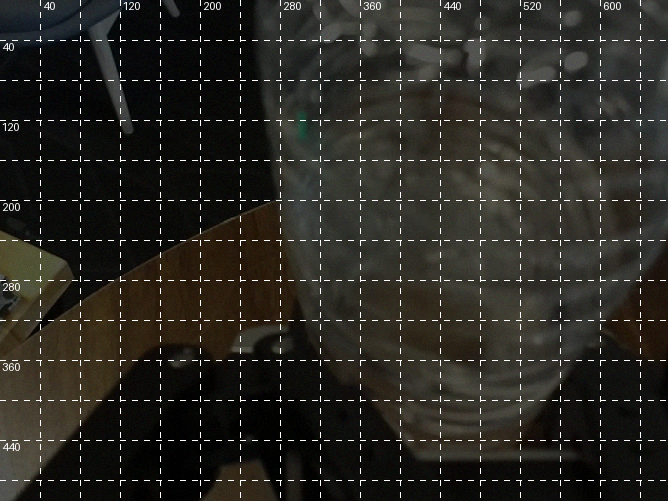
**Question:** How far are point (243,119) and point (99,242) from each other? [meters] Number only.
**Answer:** 0.44

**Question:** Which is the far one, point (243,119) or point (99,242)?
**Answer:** point (243,119)

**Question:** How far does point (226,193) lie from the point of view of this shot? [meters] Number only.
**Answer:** 1.37

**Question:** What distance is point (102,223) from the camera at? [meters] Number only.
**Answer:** 1.31

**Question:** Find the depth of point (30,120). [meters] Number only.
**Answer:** 1.44

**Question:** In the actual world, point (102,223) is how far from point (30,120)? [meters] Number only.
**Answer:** 0.35

